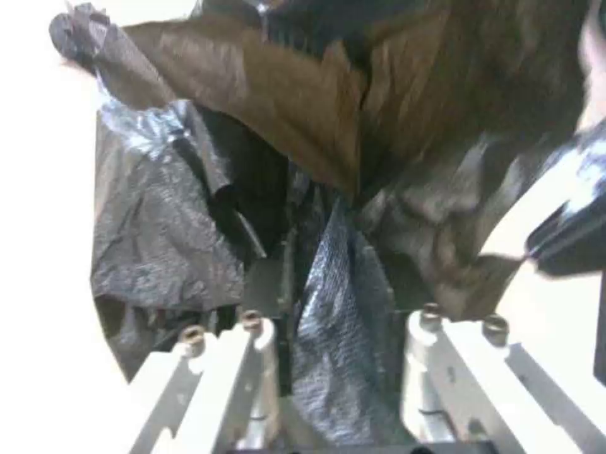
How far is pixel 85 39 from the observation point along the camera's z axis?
20.4 centimetres

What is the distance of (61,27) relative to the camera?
211 millimetres

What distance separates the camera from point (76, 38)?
208 millimetres
